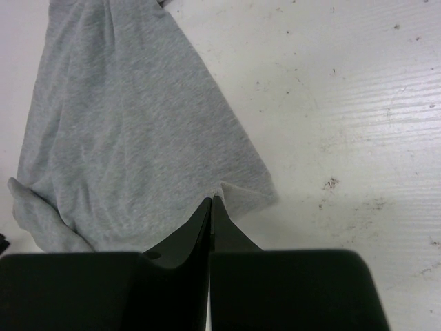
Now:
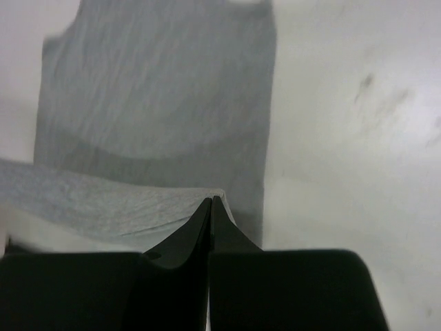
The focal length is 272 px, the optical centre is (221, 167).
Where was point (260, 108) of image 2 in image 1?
hidden
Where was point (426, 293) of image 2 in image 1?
out of view
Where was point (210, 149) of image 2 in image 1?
hidden
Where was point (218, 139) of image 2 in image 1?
hidden
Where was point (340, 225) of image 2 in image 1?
out of view
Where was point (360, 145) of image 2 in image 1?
hidden
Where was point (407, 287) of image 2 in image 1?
out of view
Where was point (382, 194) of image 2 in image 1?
out of view
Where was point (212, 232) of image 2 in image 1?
on the gripper
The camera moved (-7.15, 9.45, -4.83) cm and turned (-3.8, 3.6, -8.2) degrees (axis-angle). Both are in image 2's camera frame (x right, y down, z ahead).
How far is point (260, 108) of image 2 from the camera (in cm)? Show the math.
In image 1: hidden, so can't triangulate
Depth ≈ 29.3 cm
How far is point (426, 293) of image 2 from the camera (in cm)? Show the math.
In image 1: out of view, so can't triangulate
Depth ≈ 22.4 cm
